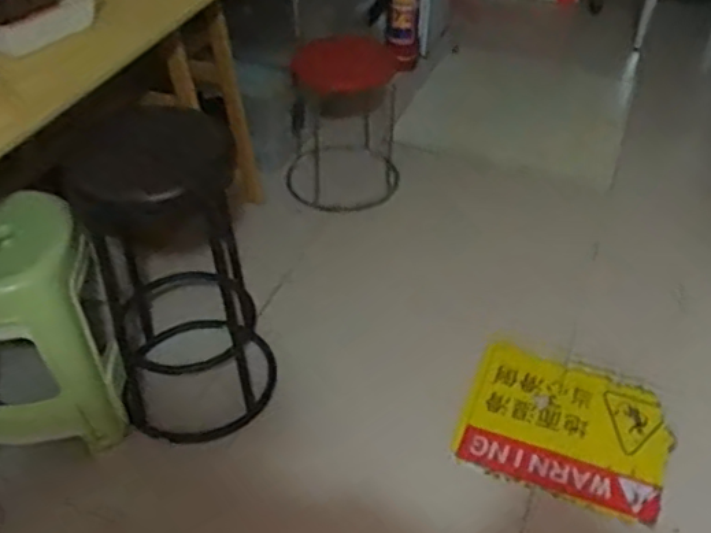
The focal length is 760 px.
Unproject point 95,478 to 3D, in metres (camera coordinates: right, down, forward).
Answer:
(-0.621, 0.507, 1.838)

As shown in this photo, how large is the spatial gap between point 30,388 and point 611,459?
1304mm

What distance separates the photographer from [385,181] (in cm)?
252.3

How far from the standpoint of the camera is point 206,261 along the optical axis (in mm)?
2505

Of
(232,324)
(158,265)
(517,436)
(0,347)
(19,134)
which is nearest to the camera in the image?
(19,134)

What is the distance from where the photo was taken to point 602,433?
1790 millimetres

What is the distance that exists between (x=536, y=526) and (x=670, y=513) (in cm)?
29.9

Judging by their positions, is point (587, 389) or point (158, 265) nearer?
point (587, 389)

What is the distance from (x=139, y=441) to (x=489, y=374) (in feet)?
2.873

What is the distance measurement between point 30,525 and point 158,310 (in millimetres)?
578

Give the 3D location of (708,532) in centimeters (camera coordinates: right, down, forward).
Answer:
(75.6, 56.8, 161.4)

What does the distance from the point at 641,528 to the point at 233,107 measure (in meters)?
1.731

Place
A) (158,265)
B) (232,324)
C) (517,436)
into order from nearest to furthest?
(517,436), (232,324), (158,265)

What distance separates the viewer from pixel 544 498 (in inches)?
65.50

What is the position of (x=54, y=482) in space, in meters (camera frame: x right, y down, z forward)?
(-0.708, 0.509, 1.812)

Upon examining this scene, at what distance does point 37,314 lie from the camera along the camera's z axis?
1580 millimetres

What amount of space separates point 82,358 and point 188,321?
416 mm

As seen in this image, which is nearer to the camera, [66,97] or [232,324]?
[66,97]

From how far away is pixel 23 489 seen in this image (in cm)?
178.2

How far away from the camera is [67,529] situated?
1828 millimetres

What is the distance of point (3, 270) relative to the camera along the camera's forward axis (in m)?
1.521

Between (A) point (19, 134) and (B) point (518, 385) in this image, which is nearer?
(A) point (19, 134)

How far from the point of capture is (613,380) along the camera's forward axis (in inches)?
75.25
